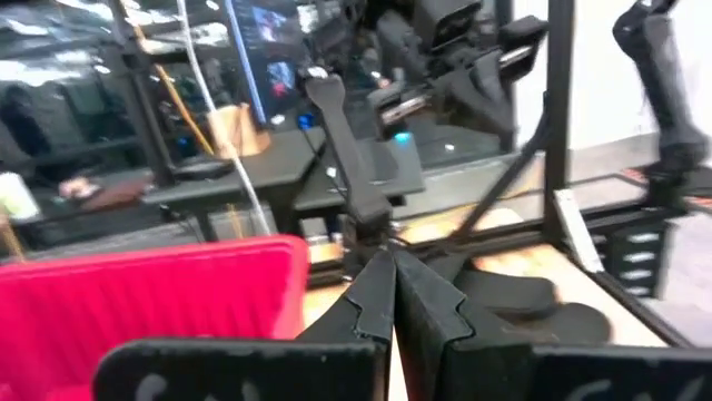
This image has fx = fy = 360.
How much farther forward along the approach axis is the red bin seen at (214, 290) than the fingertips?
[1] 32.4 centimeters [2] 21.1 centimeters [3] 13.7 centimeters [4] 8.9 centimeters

1

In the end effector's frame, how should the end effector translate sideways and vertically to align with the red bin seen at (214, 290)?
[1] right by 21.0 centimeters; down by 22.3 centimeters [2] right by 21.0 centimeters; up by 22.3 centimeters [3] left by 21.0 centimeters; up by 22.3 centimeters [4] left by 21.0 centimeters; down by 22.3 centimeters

4

